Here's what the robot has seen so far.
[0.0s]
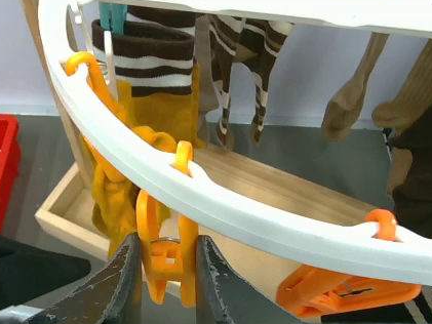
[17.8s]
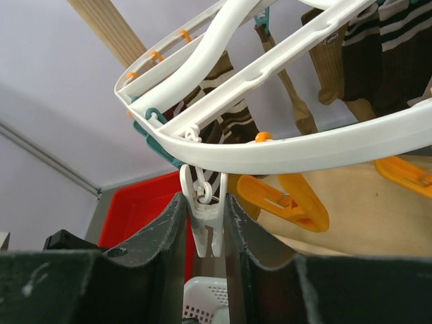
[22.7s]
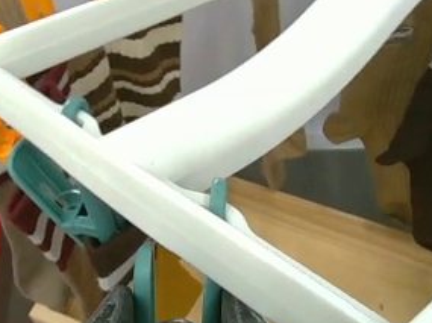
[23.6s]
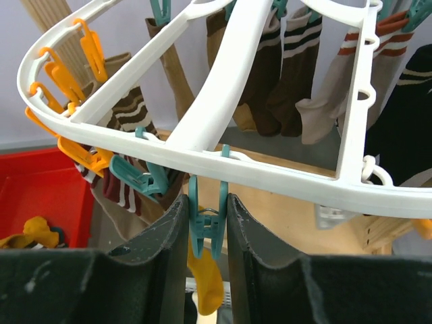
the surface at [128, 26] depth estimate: 51.1 centimeters
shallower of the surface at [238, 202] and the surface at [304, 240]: the surface at [238, 202]
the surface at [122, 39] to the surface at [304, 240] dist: 56.2 centimeters
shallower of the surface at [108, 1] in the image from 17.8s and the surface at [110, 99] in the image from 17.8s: the surface at [108, 1] in the image from 17.8s
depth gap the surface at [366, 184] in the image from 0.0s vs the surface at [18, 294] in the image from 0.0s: 44.1 centimeters
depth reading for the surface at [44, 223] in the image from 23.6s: 60.5 centimeters
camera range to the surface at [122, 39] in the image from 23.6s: 53.2 centimeters
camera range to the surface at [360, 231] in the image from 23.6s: 55.5 centimeters
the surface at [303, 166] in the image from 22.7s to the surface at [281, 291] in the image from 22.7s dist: 63.5 centimeters
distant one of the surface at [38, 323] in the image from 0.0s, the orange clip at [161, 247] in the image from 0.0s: the orange clip at [161, 247] in the image from 0.0s
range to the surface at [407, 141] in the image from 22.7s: 43.2 centimeters
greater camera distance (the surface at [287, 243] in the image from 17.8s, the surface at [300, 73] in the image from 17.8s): the surface at [300, 73] in the image from 17.8s
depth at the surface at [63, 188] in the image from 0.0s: 58.8 centimeters
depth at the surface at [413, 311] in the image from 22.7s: 62.0 centimeters
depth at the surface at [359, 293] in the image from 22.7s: 63.6 centimeters
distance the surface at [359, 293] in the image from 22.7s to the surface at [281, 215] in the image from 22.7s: 12.2 centimeters
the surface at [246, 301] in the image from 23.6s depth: 7.3 centimeters
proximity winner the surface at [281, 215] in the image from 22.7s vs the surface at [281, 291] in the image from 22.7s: the surface at [281, 291] in the image from 22.7s
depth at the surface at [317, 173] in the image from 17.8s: 65.1 centimeters
